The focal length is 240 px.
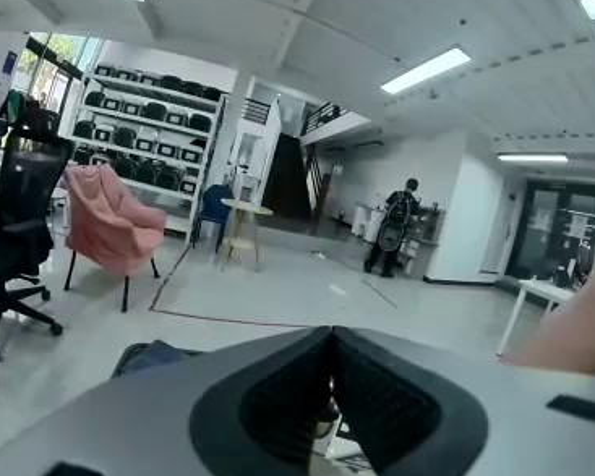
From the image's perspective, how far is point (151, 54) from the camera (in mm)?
4810

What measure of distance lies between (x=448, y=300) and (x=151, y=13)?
5.740 meters

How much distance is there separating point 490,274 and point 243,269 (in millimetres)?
4994

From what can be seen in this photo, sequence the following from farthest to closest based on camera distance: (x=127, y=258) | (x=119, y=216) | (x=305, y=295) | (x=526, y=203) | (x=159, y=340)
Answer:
(x=526, y=203), (x=305, y=295), (x=119, y=216), (x=127, y=258), (x=159, y=340)

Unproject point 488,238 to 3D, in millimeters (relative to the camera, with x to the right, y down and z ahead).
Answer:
(3840, 105, 4089)

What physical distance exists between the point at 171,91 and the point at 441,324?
169.61 inches

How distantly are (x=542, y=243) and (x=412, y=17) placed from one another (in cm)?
533.5

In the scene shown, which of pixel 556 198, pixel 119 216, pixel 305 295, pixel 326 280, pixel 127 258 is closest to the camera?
pixel 127 258

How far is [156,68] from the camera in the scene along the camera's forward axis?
194.79 inches

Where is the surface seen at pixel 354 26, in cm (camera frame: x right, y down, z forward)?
(53.4, -219.5, 195.1)

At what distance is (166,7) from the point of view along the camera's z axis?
6.966ft

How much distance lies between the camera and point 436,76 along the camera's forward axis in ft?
7.636

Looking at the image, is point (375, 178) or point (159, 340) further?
point (375, 178)

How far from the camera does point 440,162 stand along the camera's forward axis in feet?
12.676

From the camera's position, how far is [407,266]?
400.1 centimetres

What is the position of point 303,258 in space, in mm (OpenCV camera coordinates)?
(98, 320, 3849)

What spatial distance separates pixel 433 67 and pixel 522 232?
489.1 centimetres

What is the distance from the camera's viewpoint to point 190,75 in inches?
201.46

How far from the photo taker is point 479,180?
11.978 feet

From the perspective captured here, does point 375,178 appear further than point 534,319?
Yes

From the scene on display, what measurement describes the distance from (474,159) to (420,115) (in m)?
1.265

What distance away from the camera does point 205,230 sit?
3.701 metres

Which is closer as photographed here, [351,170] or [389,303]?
[389,303]
